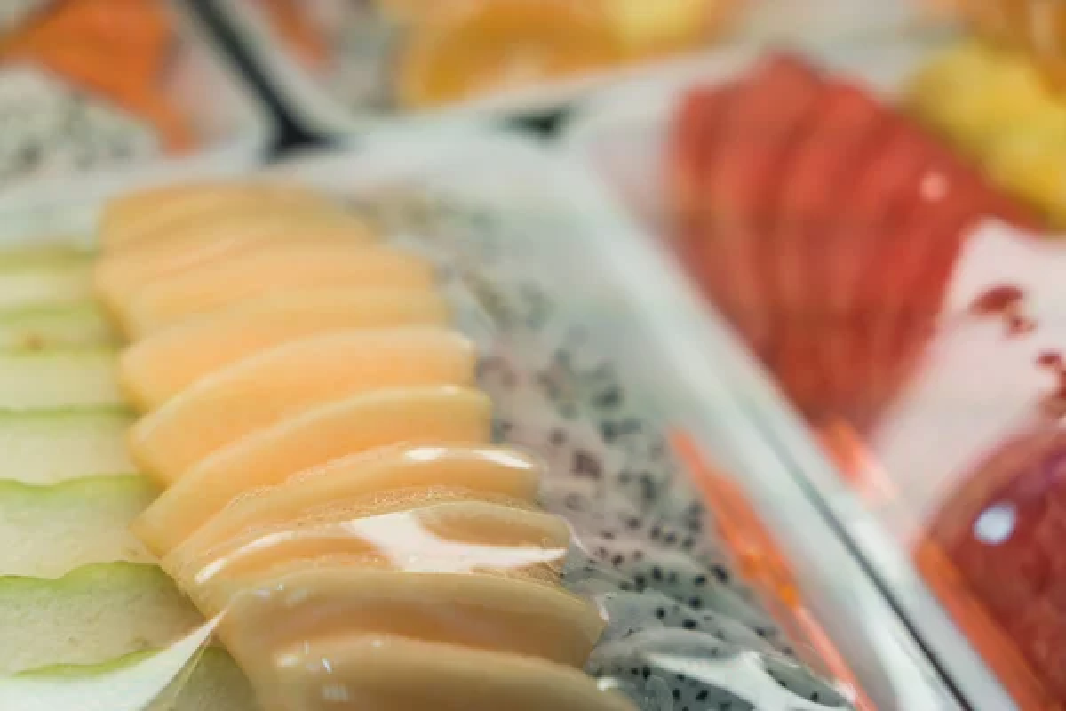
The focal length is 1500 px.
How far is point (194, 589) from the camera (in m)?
0.242
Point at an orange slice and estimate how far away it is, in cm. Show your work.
Position in the image: (413, 612)
Edge pixels: (206, 612), (601, 619)
Apparent span = √((601 - 206)² + (619 - 612)²) = 395 px
Actual span ≈ 6.3 cm
Depth = focal length × actual span / apparent span = 1500 × 6.3 / 395 = 23.9 cm
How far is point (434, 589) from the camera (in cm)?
24.1
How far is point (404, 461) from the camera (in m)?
0.259
